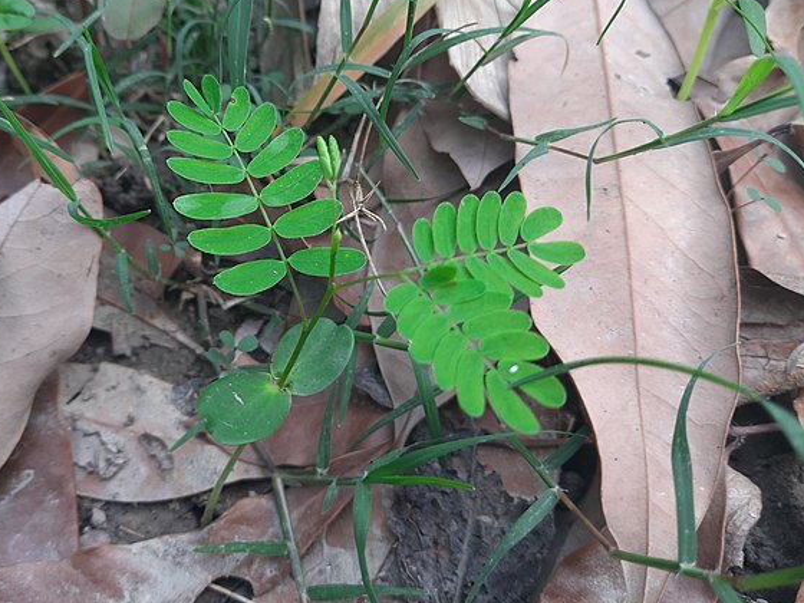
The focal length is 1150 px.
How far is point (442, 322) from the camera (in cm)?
21.3
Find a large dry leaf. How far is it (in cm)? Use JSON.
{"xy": [630, 254], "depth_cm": 27.2}
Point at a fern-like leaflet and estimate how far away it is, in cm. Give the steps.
Pixel: (483, 300)
Endpoints: (480, 197), (483, 409)
Apparent size = √((483 − 480)² + (409 − 197)²) = 212 px
Actual size ≈ 4.0 cm
Depth = focal length × actual size ÷ apparent size = 1150 × 4.0 ÷ 212 = 21.7 cm
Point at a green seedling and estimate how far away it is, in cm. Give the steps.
Pixel: (419, 303)
Endpoints: (167, 162), (563, 386)
Apparent size = √((563 − 167)² + (386 − 162)²) = 455 px
Actual size ≈ 9.1 cm
Depth = focal length × actual size ÷ apparent size = 1150 × 9.1 ÷ 455 = 23.0 cm
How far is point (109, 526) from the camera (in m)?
0.271
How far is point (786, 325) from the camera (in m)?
0.278
